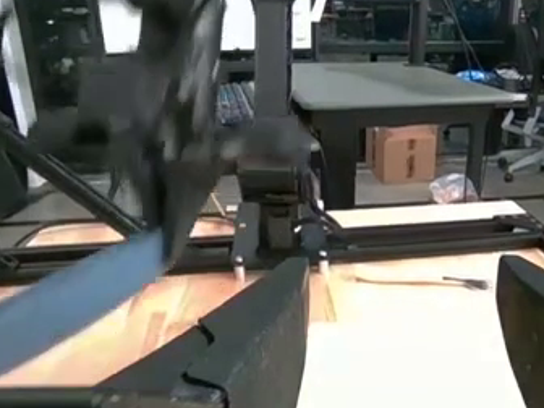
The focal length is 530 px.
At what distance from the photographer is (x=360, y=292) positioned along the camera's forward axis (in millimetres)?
637

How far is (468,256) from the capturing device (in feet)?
2.293

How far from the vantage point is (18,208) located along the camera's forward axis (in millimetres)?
3369

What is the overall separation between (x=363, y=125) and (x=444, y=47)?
2.677m

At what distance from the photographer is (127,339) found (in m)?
0.584

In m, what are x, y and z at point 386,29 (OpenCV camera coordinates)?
(0.754, -1.150, 3.353)

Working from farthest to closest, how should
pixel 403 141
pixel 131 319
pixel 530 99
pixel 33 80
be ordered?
pixel 33 80 > pixel 403 141 > pixel 530 99 > pixel 131 319

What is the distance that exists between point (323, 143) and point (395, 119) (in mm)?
160

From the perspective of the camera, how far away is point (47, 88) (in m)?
3.741

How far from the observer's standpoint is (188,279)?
69.9cm

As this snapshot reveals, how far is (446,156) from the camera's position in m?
3.586

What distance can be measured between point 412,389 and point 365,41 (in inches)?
126.20

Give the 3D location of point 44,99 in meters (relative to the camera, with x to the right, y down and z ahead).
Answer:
(-1.495, -0.703, 3.757)

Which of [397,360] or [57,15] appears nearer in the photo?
[397,360]

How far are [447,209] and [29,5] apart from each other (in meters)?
3.518

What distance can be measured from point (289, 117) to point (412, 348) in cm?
30.7

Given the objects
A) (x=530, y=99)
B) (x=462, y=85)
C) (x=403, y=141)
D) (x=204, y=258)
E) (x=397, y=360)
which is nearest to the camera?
(x=397, y=360)

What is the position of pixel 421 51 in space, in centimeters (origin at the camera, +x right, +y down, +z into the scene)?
(44.3, -45.4, 149.1)

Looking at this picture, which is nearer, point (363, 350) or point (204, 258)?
point (363, 350)

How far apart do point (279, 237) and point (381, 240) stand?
5.87 inches

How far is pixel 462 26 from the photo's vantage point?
336.1cm

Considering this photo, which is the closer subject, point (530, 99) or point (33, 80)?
point (530, 99)

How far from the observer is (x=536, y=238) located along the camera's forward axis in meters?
0.710
